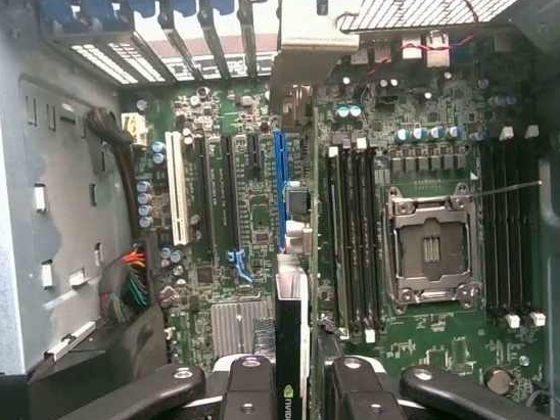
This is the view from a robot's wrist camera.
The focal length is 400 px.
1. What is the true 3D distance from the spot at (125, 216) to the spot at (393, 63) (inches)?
9.3 inches
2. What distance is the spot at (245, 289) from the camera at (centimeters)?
32.1 centimeters
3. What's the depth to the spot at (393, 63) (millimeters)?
306 millimeters
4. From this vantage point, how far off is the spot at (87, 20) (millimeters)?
201 millimeters
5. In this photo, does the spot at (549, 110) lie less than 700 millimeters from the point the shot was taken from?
yes
